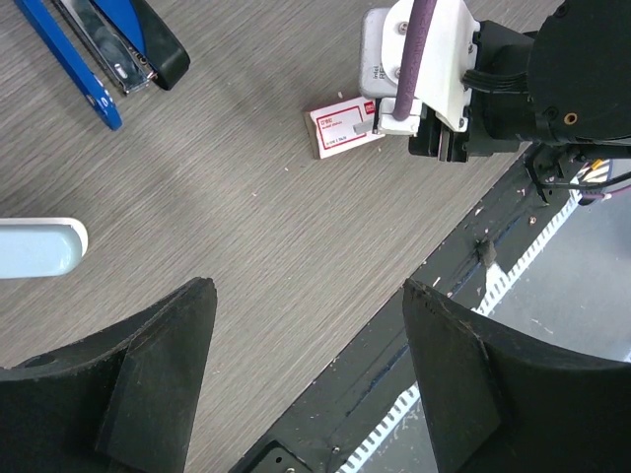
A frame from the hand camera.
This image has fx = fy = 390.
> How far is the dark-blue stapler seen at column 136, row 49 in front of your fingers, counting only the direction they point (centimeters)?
Something like 16.0 centimeters.
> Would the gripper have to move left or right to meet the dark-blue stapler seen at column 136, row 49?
Left!
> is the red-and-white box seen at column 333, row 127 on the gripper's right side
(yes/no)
Yes
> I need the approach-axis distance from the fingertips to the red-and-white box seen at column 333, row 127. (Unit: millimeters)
The red-and-white box seen at column 333, row 127: 194 millimeters.
